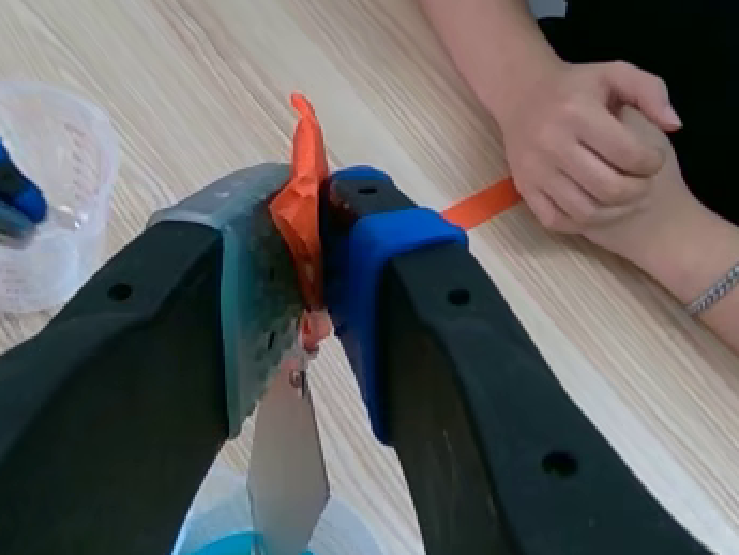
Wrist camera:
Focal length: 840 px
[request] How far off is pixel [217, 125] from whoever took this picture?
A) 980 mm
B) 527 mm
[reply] B
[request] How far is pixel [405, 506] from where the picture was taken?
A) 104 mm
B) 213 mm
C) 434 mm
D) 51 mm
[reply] C
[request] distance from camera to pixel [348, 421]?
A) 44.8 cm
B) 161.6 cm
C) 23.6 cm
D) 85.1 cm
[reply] A
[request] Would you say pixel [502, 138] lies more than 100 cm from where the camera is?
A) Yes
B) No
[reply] B
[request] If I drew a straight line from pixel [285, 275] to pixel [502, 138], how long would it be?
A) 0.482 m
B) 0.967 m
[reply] A
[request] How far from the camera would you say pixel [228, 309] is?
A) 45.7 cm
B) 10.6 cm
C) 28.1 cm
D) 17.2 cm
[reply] B
